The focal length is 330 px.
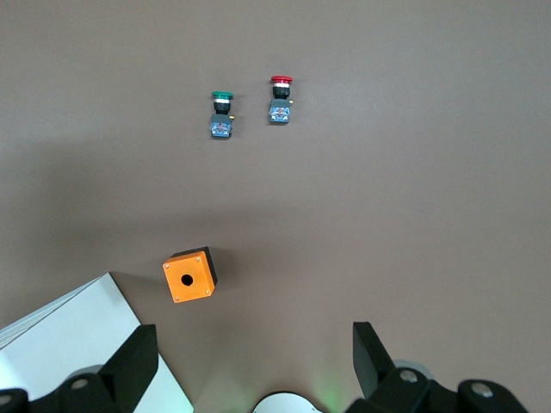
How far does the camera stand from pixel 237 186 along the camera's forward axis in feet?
2.07

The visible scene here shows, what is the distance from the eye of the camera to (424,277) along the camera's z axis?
656mm

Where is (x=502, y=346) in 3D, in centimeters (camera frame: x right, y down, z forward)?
(46.3, 28.5, 67.8)

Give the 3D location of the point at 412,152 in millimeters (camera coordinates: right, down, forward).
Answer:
(249, -102, 612)

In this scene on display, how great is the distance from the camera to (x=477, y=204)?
0.63m

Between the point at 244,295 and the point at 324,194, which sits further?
the point at 244,295

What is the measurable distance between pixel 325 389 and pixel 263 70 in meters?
0.66

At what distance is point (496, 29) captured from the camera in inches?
22.40

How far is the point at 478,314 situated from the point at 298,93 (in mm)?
564

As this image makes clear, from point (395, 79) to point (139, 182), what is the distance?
1.673 ft

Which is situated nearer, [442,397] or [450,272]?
[442,397]

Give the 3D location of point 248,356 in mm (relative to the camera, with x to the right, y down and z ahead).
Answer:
(-61, 313, 697)

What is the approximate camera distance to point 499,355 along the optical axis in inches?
26.85

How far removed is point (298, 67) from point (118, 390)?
57.7 centimetres

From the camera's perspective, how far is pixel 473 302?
2.173 feet

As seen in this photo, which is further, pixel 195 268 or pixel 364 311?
pixel 364 311

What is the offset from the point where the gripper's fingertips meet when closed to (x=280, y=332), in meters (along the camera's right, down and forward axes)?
(0.017, 0.198, 0.521)

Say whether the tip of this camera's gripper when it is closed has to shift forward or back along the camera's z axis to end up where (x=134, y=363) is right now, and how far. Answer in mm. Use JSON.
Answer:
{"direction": "back", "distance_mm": 38}

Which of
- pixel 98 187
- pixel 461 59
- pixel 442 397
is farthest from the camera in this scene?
pixel 98 187

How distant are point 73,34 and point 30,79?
0.382ft

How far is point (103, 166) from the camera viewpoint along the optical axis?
0.63 m

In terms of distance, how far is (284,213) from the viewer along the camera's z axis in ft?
2.10

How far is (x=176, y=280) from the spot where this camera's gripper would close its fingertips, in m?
0.48

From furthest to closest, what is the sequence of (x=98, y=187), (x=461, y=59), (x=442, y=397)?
1. (x=98, y=187)
2. (x=461, y=59)
3. (x=442, y=397)

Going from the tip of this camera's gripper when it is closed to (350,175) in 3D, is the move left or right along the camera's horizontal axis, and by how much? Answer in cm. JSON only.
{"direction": "right", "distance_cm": 14.8}

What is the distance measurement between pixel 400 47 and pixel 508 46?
7.31 inches

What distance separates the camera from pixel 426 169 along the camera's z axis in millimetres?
617
